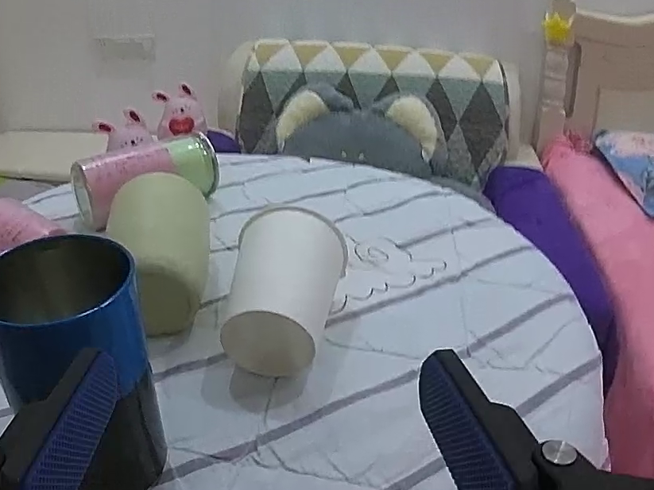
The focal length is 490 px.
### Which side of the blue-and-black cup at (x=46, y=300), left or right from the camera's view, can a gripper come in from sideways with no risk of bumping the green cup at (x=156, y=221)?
left

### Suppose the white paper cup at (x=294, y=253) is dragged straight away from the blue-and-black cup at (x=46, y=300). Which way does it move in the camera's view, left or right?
right

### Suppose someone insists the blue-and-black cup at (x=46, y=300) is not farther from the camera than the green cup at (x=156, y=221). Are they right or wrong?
right

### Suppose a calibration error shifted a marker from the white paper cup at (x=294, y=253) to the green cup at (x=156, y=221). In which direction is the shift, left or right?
left

